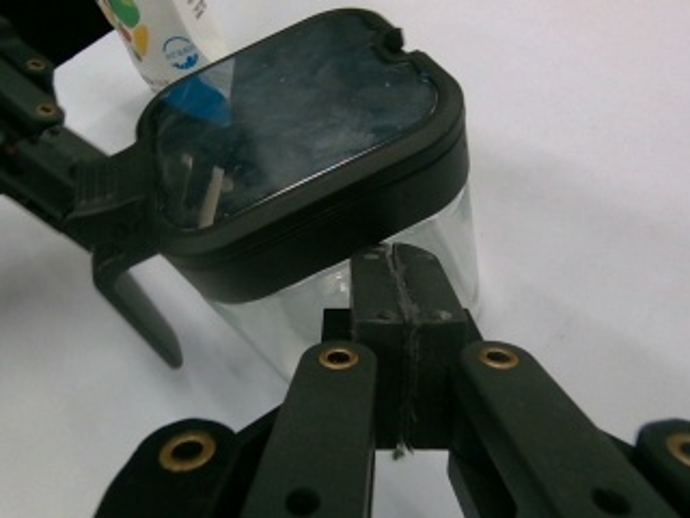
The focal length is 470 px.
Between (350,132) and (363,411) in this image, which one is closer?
(363,411)

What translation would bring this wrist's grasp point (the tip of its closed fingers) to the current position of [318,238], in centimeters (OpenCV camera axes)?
(-1.6, -1.3, -1.2)

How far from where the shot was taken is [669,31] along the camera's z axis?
0.714 ft

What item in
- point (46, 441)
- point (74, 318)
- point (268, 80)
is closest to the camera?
point (268, 80)

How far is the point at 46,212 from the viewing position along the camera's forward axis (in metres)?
0.135

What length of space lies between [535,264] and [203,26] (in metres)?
0.216

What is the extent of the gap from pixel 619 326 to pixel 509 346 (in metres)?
0.090

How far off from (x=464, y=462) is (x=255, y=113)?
8.4 centimetres

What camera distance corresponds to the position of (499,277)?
0.166 m

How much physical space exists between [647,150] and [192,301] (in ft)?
0.641

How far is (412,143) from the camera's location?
9.4 cm

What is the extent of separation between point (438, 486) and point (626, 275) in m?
0.091

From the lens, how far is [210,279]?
0.355 feet

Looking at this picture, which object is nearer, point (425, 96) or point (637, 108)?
point (425, 96)

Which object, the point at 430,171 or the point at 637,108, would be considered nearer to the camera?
the point at 430,171

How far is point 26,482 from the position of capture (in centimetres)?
17.2

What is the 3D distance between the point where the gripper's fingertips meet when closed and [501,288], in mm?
67

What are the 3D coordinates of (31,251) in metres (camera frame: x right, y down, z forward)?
(-0.174, -0.004, 0.260)

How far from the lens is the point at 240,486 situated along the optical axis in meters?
0.057

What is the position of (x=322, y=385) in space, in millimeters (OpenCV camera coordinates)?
(-3, 18, 66)

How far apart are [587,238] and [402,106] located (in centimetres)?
10.7

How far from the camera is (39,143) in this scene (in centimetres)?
13.3

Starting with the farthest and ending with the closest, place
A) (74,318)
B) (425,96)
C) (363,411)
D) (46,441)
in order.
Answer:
(74,318) > (46,441) > (425,96) > (363,411)

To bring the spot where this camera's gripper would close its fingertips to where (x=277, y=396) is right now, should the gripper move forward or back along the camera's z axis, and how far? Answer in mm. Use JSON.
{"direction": "forward", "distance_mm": 53}

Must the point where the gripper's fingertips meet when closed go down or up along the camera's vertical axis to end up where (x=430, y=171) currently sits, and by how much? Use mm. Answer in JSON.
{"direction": "up", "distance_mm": 27}

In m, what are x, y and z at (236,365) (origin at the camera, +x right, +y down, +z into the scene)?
(-0.041, 0.040, 0.177)

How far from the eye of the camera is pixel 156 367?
187 mm
